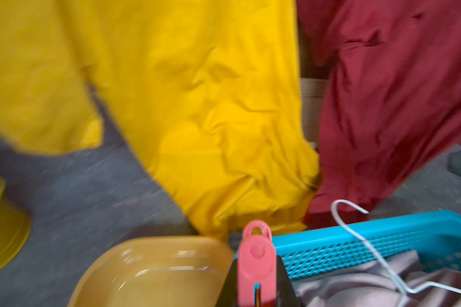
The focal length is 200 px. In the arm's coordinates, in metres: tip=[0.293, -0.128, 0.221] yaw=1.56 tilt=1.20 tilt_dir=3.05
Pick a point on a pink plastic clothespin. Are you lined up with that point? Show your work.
Pink plastic clothespin: pixel (255, 273)
Where the gripper would land if it went straight down: (256, 267)
Offset right in the picture ≈ -0.007 m
Offset up in the picture ≈ -0.010 m
Picture right, in the arm's axes = (cos(yaw), sin(yaw)) = (cos(1.56), sin(1.56)) = (0.011, 1.000)
Picture up, in the arm's axes = (-sin(yaw), cos(yaw)) = (-1.000, 0.011)
Move = offset right × picture right + offset up × picture up = -0.007 × (0.011, 1.000) + (-0.010) × (-1.000, 0.011) = (0.010, -0.007) m
Goal = tip + move = (0.293, -0.128) + (0.010, -0.007) = (0.303, -0.135) m
Distance to move = √(0.010² + (-0.007)²) = 0.012 m
Lined up (within 0.02 m)? 0.012 < 0.02, so yes
